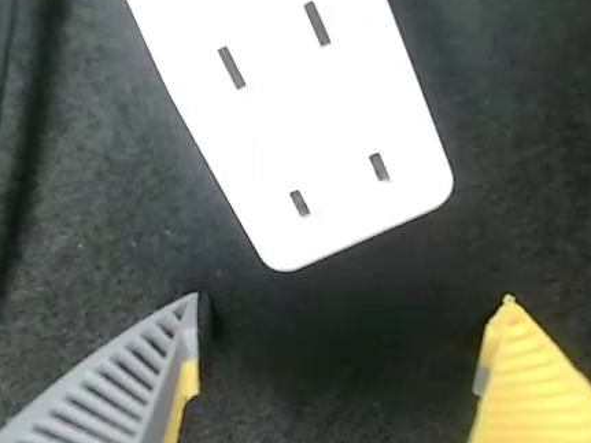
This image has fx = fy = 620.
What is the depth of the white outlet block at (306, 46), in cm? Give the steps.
Real span ≈ 3.0 cm
Endpoints: (176, 106), (389, 9)
Span in pixels = sqrt((389 - 176)^2 + (106 - 9)^2) = 234 px
Depth = focal length * real span / span in pixels = 620 * 3.0 / 234 = 7.9 cm
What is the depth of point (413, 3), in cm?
9.6
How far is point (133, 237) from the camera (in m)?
0.110
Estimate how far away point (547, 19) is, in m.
0.097
